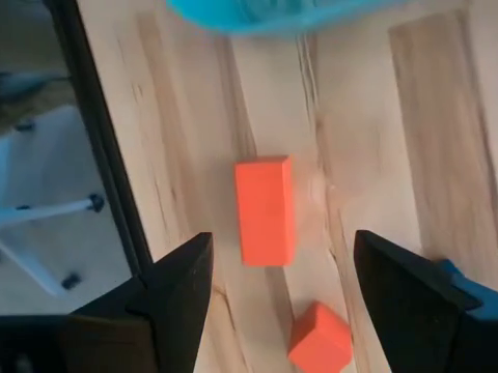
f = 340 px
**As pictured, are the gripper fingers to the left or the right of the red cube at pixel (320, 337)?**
left

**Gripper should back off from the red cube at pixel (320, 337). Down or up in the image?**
up

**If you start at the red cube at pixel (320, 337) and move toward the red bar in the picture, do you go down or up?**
up

